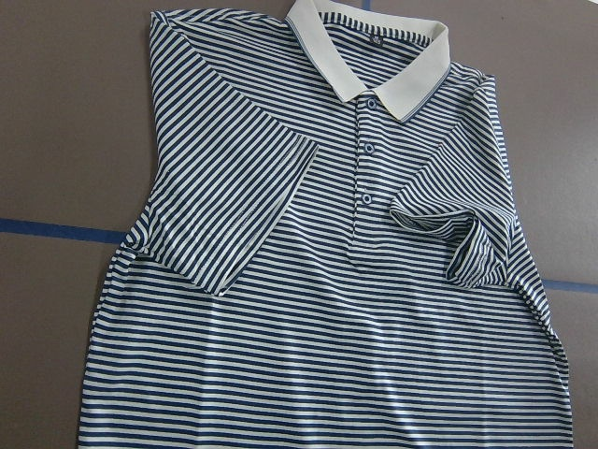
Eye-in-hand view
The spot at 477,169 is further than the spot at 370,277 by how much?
About 63 mm.

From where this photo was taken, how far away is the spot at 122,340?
About 326 mm.

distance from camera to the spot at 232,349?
About 351 mm.

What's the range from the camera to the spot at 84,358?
About 319 mm.

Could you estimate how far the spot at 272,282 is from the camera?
About 371 mm.

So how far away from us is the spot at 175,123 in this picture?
About 372 mm.

